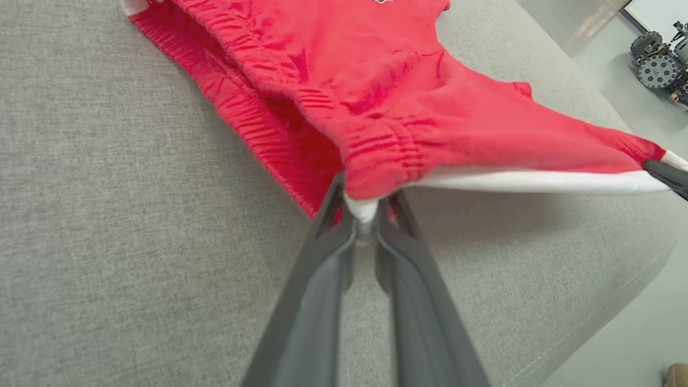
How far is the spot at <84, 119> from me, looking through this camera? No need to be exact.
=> It's 156 mm away.
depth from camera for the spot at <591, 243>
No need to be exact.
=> Roughly 300 mm.
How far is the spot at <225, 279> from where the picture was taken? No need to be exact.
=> Close to 156 mm.
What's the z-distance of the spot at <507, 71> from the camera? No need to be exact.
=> Somewhere near 373 mm.
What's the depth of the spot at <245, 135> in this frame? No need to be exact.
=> Roughly 171 mm from the viewpoint.
